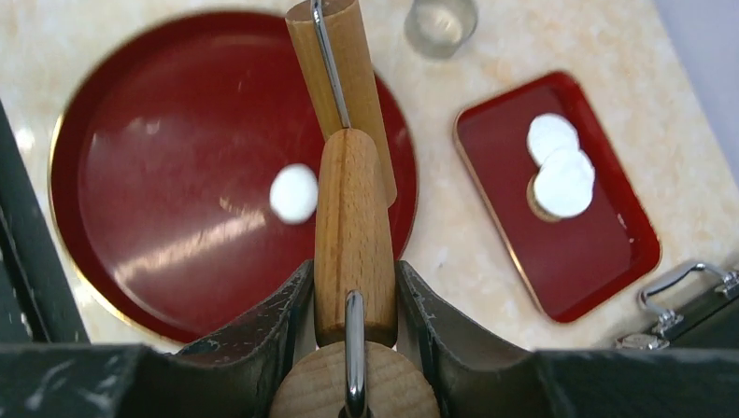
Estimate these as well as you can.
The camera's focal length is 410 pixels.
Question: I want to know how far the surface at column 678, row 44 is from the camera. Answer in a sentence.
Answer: In this image, the depth of the surface at column 678, row 44 is roughly 0.502 m.

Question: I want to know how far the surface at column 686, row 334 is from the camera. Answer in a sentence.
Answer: In this image, the depth of the surface at column 686, row 334 is roughly 0.381 m.

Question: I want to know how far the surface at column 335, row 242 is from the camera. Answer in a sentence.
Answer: In this image, the depth of the surface at column 335, row 242 is roughly 0.122 m.

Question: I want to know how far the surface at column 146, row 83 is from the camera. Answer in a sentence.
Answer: In this image, the depth of the surface at column 146, row 83 is roughly 0.357 m.

